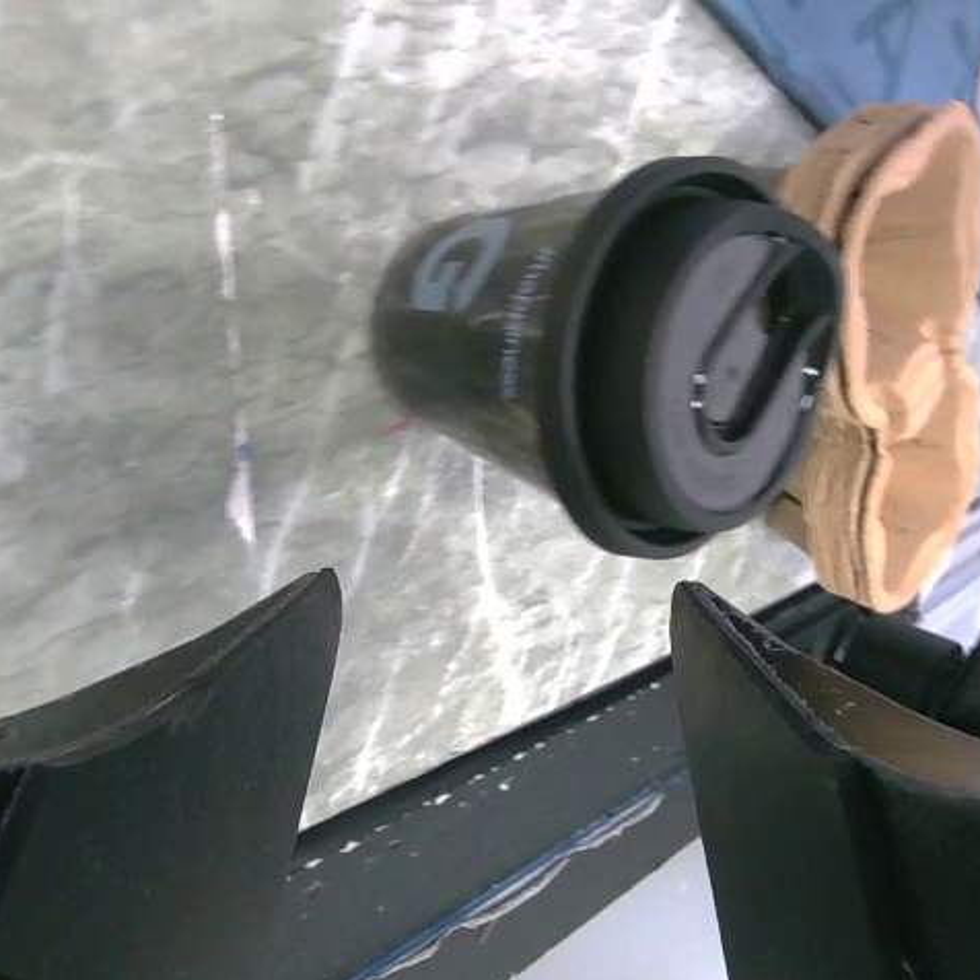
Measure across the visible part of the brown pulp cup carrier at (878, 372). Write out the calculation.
Actual size: about 20.3 cm
Edge pixels: (871, 606), (887, 106)
Size in the image = sqrt((887 - 871)^2 + (606 - 106)^2) = 500 px
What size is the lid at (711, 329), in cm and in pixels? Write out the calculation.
Actual size: about 6.7 cm
Edge pixels: (665, 525), (742, 200)
Size in the image = sqrt((742 - 665)^2 + (525 - 200)^2) = 334 px
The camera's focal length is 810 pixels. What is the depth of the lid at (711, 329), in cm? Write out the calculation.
Distance = focal length * actual size / size in the image = 810 * 6.7 / 334 = 16.2 cm
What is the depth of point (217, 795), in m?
0.095
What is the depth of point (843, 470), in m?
0.333
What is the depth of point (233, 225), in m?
0.199
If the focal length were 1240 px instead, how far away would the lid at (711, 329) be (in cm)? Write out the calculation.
Distance = focal length * actual size / size in the image = 1240 * 6.7 / 334 = 24.9 cm
